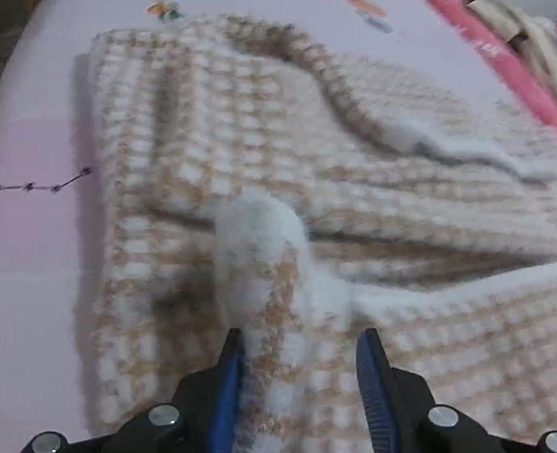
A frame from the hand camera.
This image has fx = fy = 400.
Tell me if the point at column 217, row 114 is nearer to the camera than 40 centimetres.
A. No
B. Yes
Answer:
B.
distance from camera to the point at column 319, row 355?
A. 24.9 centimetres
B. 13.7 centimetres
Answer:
B.
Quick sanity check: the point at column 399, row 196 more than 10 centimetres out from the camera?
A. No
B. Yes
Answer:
B.
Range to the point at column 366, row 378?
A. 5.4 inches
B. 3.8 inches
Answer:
B.
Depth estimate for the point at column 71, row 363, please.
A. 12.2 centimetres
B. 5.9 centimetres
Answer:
A.
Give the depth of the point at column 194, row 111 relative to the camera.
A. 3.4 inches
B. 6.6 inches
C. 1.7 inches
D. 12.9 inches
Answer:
B.
